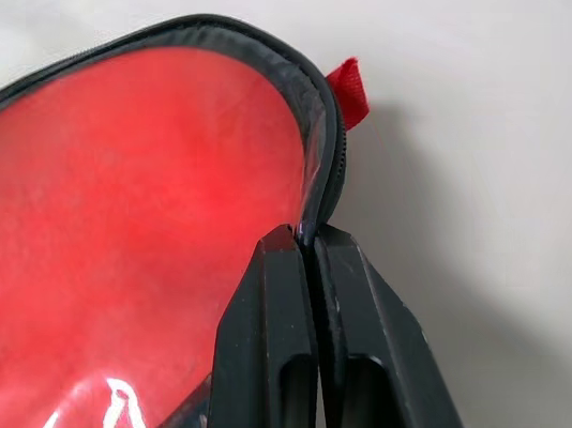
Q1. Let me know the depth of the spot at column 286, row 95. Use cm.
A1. about 12.3 centimeters

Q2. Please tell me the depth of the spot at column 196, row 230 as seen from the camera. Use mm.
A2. about 129 millimeters

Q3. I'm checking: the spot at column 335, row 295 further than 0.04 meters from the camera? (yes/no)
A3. yes

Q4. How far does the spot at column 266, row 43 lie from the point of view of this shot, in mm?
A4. about 133 millimeters

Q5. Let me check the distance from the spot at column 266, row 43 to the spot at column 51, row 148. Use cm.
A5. about 9.9 centimeters

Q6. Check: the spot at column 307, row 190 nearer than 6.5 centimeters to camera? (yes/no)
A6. no

